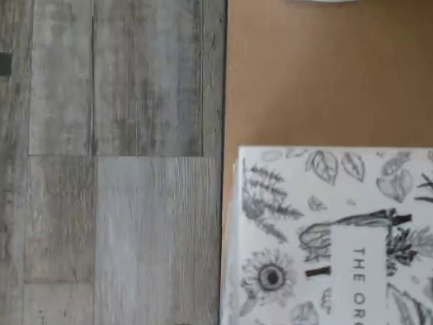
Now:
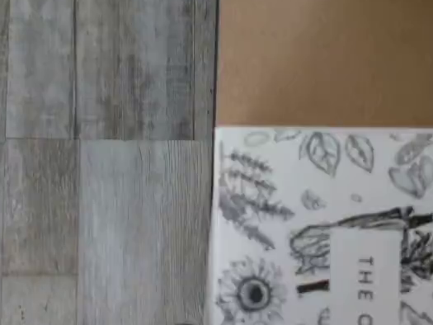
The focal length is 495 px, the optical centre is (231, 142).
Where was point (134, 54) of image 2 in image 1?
[148, 78]
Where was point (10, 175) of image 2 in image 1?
[32, 189]
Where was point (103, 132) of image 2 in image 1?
[118, 149]
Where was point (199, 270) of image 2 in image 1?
[207, 277]
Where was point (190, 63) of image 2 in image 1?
[198, 86]
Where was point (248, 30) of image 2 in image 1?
[254, 58]
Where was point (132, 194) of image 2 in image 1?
[145, 206]
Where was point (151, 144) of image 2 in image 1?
[163, 160]
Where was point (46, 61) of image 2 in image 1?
[66, 84]
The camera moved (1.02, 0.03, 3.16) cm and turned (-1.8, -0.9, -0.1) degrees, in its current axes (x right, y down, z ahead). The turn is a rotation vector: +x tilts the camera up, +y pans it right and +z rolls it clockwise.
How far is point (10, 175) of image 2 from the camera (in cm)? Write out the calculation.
Same point in image 1: (32, 189)
Lens distortion: small
Corrected for the turn = (32, 189) rotated by (1.8, 0.9, 0.1) degrees = (41, 173)
Shift in x = 41 - 10 = 31 px
Pixels from centre = 41 - 231 = -190 px
Depth = (focal length * move right - pixels from centre * move ahead) / shift = (495 * 1.02 - (-190) * 3.16) / 31 = (504.9 - (-600.4)) / 31 = 1105.3 / 31 = 35.7 cm
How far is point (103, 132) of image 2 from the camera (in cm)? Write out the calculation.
Same point in image 1: (118, 149)
Lens distortion: small
Corrected for the turn = (118, 149) rotated by (1.8, 0.9, 0.1) degrees = (126, 133)
Shift in x = 126 - 103 = 23 px
Pixels from centre = 126 - 231 = -105 px
Depth = (focal length * move right - pixels from centre * move ahead) / shift = (495 * 1.02 - (-105) * 3.16) / 23 = (504.9 - (-331.8)) / 23 = 836.7 / 23 = 36.4 cm
